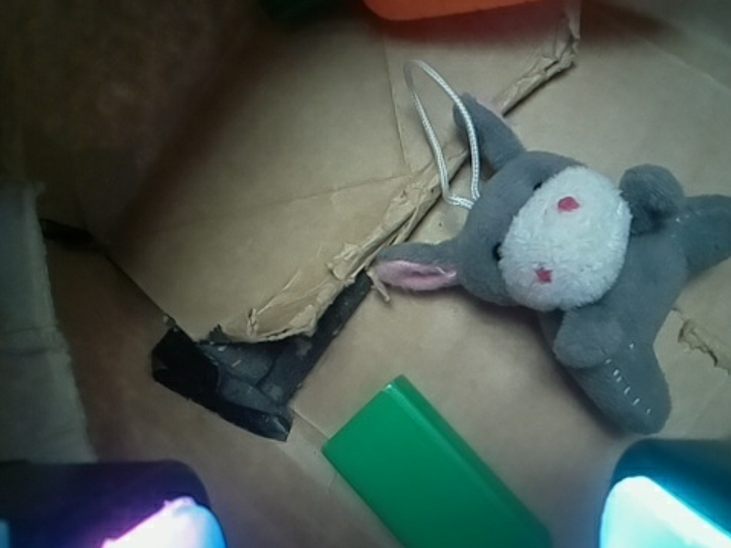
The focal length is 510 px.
Of pixel (200, 280) and pixel (658, 376), which is a longer way from the camera?
A. pixel (200, 280) B. pixel (658, 376)

A. pixel (200, 280)

In this image, is pixel (693, 234) over 7 cm away from the camera?
A. Yes B. No

A. Yes

Estimate the extra distance from the camera to pixel (637, 125) compared with pixel (19, 280).
A. 3.9 cm B. 1.9 cm

A. 3.9 cm

How far is pixel (545, 298) from where the picture was taken?
A. 10.6 cm B. 22.2 cm

A. 10.6 cm

Estimate, in the real 3D scene, the distance from pixel (658, 376) to pixel (693, 234).
A. 13.5 cm B. 3.4 cm C. 8.5 cm D. 5.4 cm

B. 3.4 cm

